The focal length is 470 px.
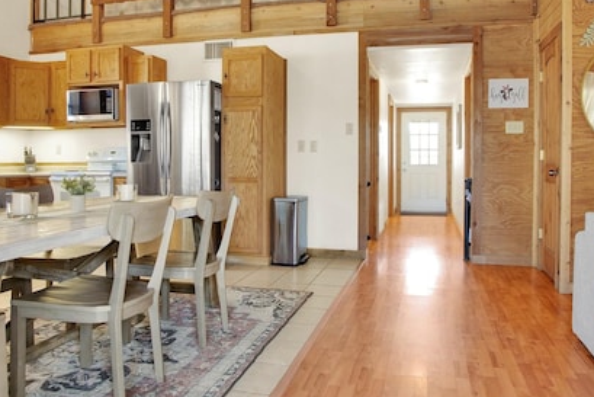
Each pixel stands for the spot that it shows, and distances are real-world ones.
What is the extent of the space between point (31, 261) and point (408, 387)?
1704mm

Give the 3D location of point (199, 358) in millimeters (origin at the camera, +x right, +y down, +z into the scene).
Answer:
(-472, 774, 2403)

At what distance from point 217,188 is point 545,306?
9.51 ft

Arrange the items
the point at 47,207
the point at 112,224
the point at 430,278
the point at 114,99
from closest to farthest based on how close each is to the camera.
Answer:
the point at 112,224, the point at 47,207, the point at 430,278, the point at 114,99

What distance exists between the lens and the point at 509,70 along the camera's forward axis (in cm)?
431

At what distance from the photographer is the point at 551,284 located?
3.73 m

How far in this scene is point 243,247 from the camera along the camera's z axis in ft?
15.0

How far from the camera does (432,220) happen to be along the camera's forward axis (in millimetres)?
8025

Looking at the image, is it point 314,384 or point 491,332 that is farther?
point 491,332

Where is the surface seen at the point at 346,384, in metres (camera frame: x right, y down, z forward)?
(0.22, 0.81, 2.13)

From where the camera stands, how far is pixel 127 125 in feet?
15.7

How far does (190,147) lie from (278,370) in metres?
2.70

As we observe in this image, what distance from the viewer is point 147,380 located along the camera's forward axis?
7.15ft

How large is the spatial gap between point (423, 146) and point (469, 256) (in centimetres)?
526

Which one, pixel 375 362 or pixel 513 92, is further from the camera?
pixel 513 92

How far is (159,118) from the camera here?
15.0 ft

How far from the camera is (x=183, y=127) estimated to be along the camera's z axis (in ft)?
14.7

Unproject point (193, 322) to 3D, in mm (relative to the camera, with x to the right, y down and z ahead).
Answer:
(-614, 731, 2929)

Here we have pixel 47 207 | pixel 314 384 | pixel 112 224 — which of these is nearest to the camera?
pixel 112 224

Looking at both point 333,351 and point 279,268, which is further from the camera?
point 279,268

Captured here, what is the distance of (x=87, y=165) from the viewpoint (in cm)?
557

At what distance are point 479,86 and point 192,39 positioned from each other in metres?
3.06

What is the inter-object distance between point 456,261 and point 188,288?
2.86 m
